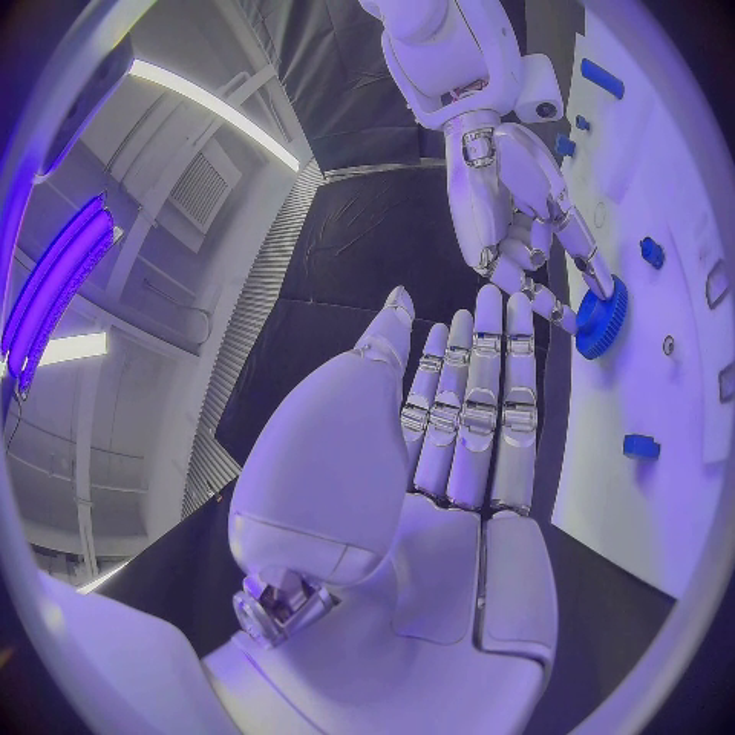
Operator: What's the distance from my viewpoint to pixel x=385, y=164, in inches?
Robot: 39.7
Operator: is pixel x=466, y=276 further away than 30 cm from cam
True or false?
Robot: true
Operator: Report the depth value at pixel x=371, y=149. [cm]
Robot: 94.2
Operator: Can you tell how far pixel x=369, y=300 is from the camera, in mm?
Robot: 846
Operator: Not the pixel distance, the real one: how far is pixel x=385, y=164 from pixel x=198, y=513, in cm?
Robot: 178.8
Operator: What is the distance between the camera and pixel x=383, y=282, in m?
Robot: 0.838
